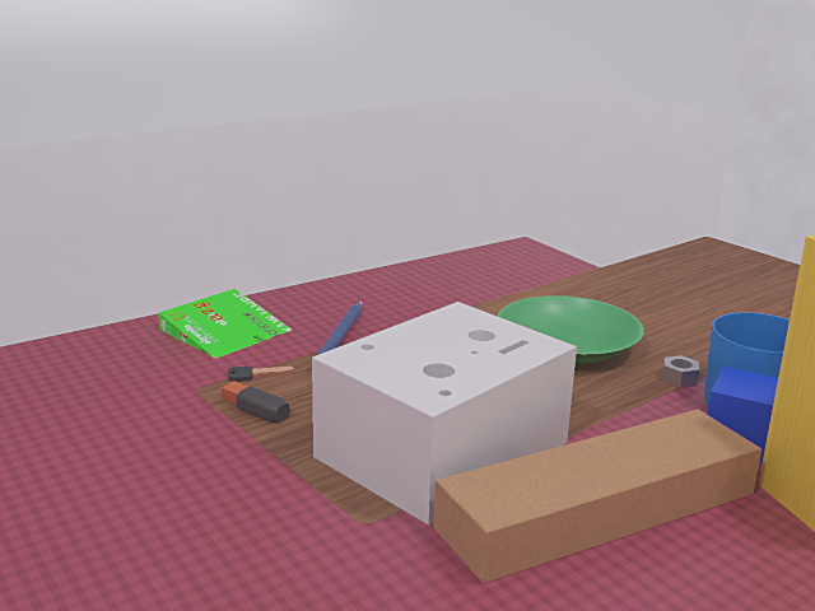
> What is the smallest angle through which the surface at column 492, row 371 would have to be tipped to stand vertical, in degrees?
90
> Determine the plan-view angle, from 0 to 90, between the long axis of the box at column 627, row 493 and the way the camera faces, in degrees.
62
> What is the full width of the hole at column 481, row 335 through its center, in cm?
1.8
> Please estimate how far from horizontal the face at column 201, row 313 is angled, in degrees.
12
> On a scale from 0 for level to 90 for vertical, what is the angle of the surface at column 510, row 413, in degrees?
90
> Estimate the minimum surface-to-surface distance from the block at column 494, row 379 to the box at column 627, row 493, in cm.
0.4
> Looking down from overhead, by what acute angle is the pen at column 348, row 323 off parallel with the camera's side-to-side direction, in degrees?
78
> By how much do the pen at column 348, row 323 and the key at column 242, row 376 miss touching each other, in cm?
1.2
